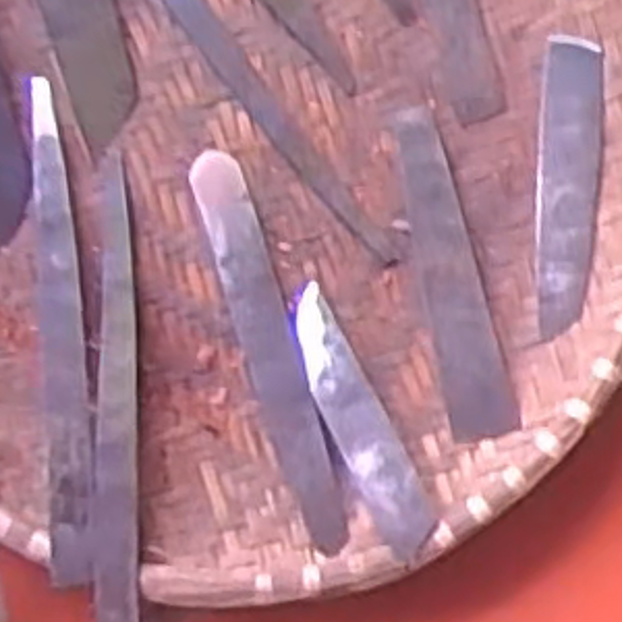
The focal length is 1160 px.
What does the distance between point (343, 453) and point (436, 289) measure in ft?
0.236

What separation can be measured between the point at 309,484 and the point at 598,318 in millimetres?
127

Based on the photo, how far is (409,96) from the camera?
44.9 cm

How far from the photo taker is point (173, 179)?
1.504 feet

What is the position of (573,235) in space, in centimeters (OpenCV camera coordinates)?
(10.0, -2.9, 43.7)

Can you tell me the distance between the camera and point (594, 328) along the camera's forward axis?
0.431 meters

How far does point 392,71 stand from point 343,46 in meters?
0.022

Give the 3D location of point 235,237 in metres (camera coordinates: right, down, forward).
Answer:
(-0.029, -0.029, 0.455)

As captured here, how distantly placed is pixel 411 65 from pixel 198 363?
0.144 meters

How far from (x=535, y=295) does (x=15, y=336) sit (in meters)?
0.205

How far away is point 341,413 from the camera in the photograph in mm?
447

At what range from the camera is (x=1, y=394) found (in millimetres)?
468

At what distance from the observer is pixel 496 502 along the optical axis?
42.5 cm

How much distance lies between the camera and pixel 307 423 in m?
0.449

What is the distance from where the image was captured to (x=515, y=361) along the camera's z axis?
0.443 meters

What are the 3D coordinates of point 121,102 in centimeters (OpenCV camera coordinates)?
(-7.5, -8.2, 45.7)

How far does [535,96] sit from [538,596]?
197 millimetres

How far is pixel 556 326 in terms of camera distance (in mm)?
440
